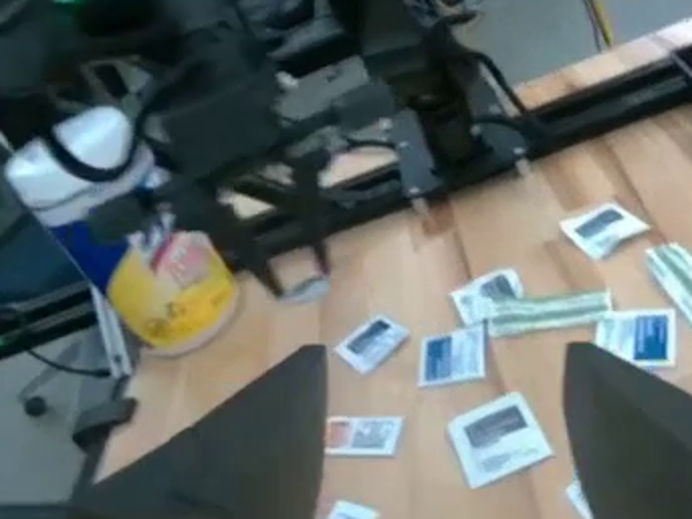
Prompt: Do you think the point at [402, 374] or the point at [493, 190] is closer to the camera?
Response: point at [402, 374]

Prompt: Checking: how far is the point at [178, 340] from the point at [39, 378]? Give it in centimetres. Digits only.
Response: 203.7

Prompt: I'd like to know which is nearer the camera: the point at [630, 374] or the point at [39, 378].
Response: point at [630, 374]

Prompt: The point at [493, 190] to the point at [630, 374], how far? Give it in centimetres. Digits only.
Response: 54.7

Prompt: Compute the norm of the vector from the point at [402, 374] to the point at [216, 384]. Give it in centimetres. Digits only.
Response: 17.4

